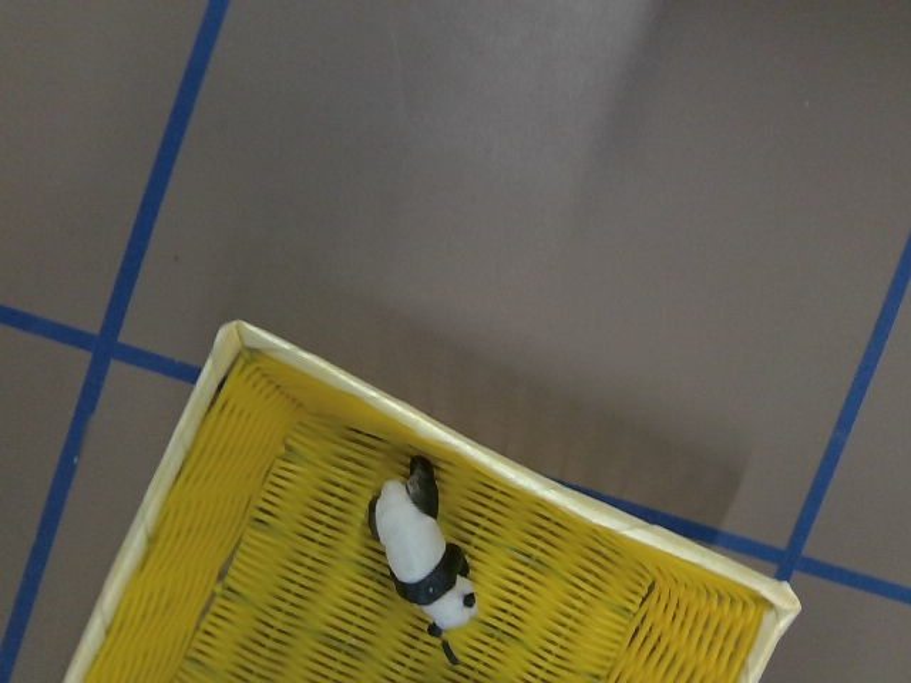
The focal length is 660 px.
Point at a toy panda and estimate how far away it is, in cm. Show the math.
Location: (429, 568)
Endpoints: (391, 575), (461, 550)
Size in the image = √((461 - 391)² + (575 - 550)²) = 74 px
Real size ≈ 3.8 cm
Depth = focal length · real size / size in the image = 660 · 3.8 / 74 = 33.9 cm
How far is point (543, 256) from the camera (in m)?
0.357
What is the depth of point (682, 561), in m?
0.304
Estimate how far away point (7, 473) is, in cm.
34.8
